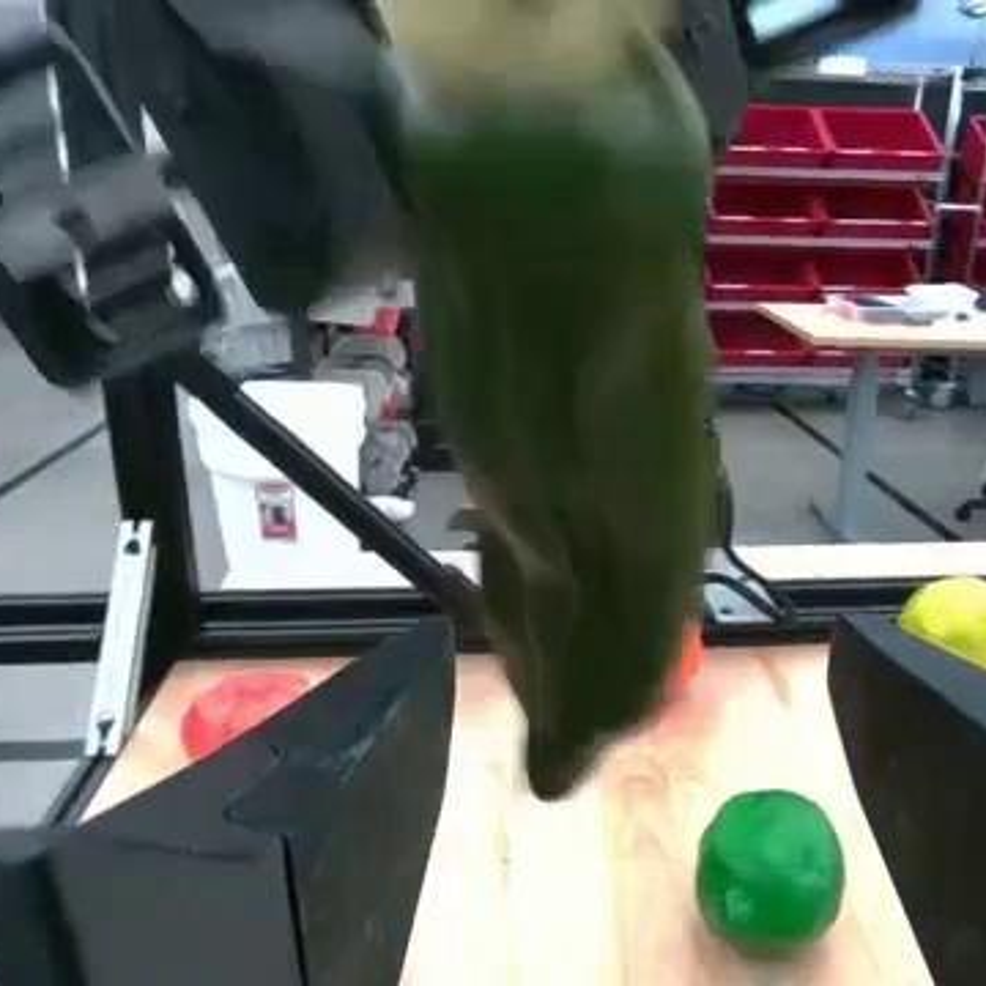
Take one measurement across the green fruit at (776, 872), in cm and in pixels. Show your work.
Real size ≈ 6.2 cm
Endpoints: (697, 872), (842, 872)
Size in pixels = 842 − 697 = 145 px
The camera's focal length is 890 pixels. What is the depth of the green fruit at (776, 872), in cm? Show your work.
Depth = focal length × real size / size in pixels = 890 × 6.2 / 145 = 38.1 cm
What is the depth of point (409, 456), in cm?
320.8
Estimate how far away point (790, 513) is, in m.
3.090
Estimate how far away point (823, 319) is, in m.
2.653
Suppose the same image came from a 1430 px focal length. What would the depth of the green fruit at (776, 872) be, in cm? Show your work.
Depth = focal length × real size / size in pixels = 1430 × 6.2 / 145 = 61.1 cm
